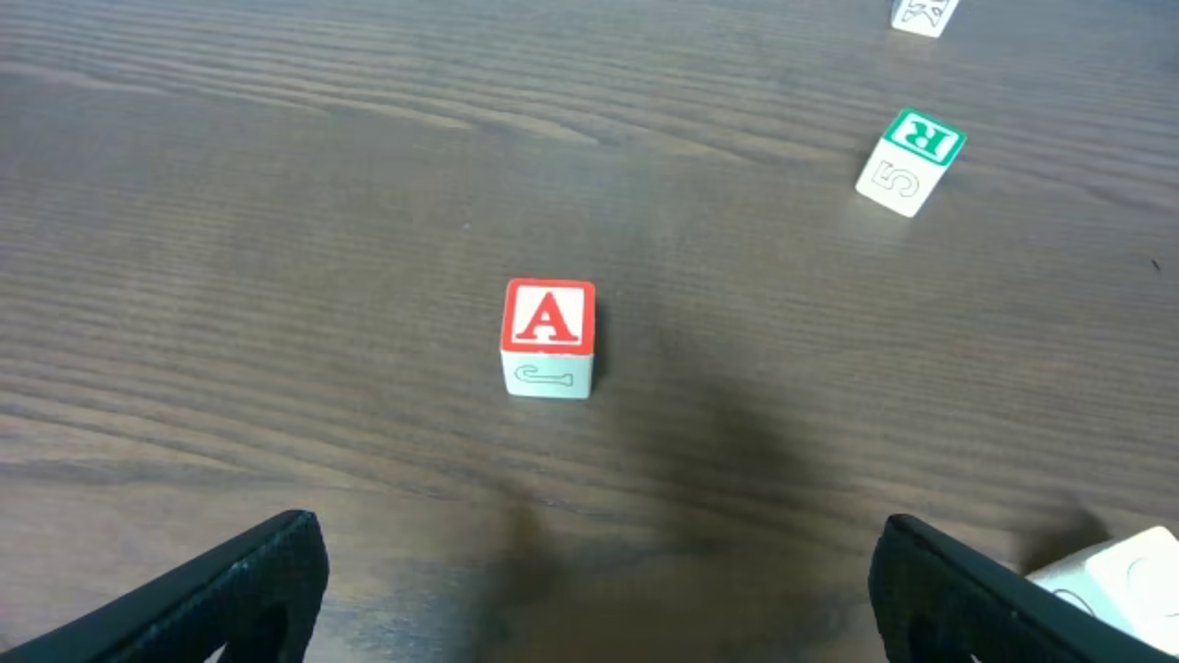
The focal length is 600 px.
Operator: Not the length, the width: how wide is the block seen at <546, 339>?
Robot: 30 millimetres
